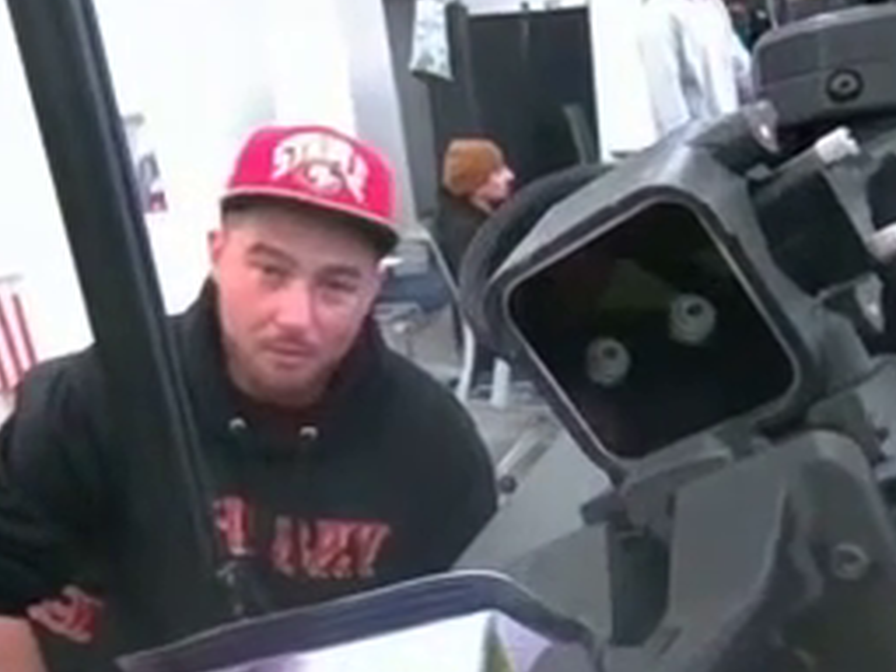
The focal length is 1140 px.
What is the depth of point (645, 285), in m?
0.196
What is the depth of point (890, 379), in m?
0.204
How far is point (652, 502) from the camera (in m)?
0.195
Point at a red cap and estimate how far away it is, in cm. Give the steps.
Location: (309, 166)
Edges: (238, 155), (392, 199)
Span in pixels = sqrt((392 - 238)^2 + (199 - 155)^2) = 160 px
Physical span: about 12.9 cm
Depth = focal length * physical span / span in pixels = 1140 * 12.9 / 160 = 91.9 cm
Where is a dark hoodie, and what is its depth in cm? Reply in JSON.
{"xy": [355, 495], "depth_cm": 106.4}
